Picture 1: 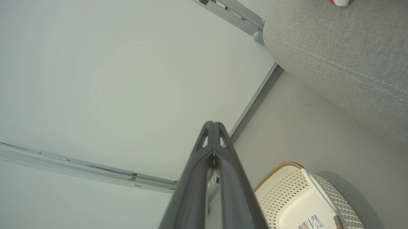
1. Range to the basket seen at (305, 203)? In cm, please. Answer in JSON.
{"value_cm": 48.4}
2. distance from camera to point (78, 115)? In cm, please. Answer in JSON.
{"value_cm": 79.1}
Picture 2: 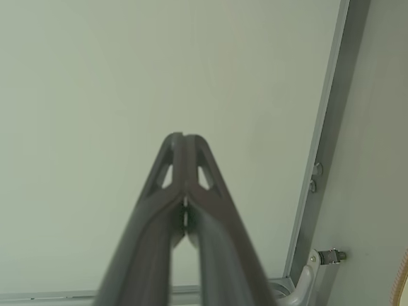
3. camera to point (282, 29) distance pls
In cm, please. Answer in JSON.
{"value_cm": 73.6}
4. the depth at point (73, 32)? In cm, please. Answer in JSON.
{"value_cm": 67.9}
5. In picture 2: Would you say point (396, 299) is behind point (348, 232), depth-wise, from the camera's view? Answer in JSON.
{"value": false}
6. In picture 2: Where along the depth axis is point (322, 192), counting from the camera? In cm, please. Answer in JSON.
{"value_cm": 102.6}
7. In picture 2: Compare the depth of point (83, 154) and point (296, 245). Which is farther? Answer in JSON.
{"value": "point (296, 245)"}
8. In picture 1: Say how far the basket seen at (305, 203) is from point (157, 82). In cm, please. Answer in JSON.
{"value_cm": 71.7}
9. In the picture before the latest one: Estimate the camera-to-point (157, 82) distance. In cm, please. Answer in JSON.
{"value_cm": 75.2}
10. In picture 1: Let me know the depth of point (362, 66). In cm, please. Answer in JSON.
{"value_cm": 16.8}
